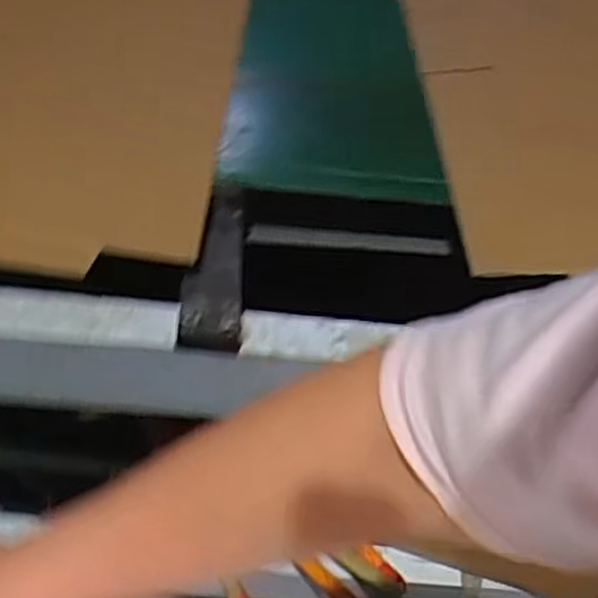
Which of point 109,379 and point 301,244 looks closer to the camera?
point 109,379

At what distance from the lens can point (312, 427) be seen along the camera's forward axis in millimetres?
329

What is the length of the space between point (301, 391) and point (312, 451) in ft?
0.106

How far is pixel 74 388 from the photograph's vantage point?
29.29 inches

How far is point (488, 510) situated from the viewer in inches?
11.77

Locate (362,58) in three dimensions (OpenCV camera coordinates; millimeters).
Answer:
(115, -444, 1392)

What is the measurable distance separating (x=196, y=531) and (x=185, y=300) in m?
0.434

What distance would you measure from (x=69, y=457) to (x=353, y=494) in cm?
115.5

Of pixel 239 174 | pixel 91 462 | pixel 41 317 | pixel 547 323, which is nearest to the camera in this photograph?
pixel 547 323

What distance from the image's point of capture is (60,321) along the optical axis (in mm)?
704

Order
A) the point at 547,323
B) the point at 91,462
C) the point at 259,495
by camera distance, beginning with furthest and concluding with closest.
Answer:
the point at 91,462 > the point at 259,495 > the point at 547,323

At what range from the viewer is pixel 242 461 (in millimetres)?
326

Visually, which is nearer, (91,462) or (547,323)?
(547,323)

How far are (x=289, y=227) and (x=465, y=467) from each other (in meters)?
0.632

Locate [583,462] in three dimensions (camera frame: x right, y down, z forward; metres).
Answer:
(0.087, 0.050, 0.244)

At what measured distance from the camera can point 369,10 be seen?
1.286 metres

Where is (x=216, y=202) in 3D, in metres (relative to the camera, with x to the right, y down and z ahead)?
(-0.090, -0.104, 0.809)

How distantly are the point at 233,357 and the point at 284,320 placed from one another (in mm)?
67

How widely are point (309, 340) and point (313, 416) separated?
0.414 metres

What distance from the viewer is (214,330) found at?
0.712 m

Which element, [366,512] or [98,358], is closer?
[366,512]

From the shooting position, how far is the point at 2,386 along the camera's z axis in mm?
742

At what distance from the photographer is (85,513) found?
0.338m
